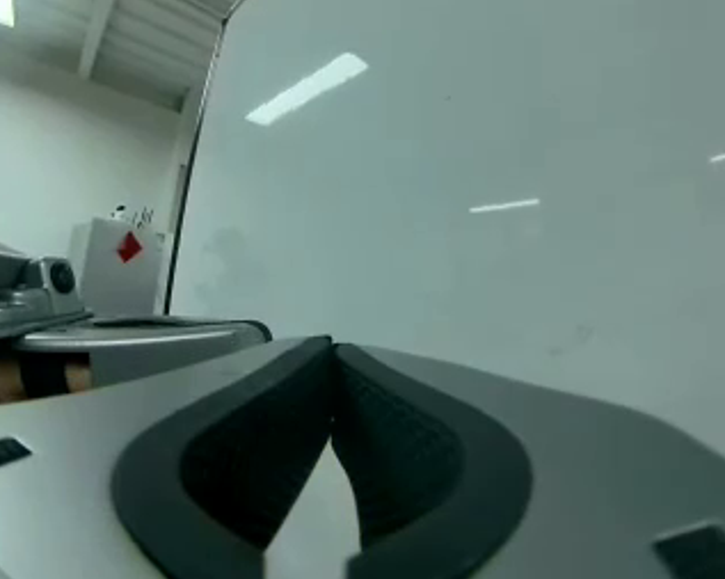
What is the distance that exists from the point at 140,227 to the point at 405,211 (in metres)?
2.23

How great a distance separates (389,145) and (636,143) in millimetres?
132

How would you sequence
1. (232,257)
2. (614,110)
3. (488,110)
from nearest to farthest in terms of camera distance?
1. (614,110)
2. (488,110)
3. (232,257)

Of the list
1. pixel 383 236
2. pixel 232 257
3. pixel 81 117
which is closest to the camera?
pixel 383 236

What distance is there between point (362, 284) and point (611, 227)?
0.13 metres

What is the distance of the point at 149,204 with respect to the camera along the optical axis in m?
2.30

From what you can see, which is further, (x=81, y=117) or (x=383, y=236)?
(x=81, y=117)

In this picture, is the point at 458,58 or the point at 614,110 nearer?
the point at 614,110

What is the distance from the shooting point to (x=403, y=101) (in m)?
0.19

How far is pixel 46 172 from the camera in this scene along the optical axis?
5.733 feet

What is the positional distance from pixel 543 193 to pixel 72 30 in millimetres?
2959

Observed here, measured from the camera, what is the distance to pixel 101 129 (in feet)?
6.43

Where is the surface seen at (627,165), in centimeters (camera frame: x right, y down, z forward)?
(10.5, -4.0, 11.2)

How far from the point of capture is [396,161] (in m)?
0.19

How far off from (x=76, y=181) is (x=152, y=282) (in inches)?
37.33

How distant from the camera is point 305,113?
0.856 feet

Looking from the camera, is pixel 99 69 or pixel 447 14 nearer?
pixel 447 14

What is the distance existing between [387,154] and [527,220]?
0.310 ft

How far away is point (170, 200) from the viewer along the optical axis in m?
2.26

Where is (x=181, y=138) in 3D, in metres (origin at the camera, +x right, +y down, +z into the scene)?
(-1.411, -1.095, 2.275)

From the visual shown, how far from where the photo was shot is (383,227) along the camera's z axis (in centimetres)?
19.9

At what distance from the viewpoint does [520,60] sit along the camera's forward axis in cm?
13.7

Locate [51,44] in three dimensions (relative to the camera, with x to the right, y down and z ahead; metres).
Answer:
(-2.344, -1.612, 1.531)
